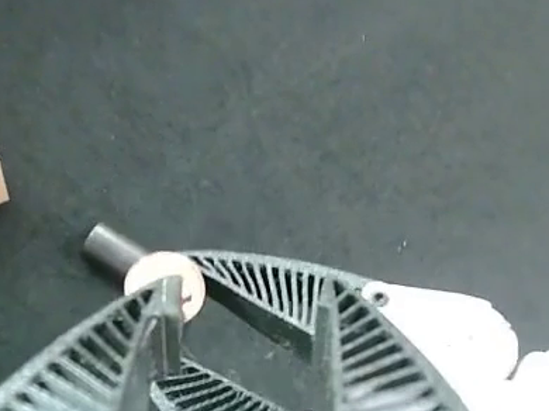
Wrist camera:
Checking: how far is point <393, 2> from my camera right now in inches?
Roughly 15.2 inches
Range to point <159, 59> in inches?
Roughly 12.7 inches
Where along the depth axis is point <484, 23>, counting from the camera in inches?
Roughly 15.8 inches
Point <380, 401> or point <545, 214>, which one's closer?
Point <380, 401>
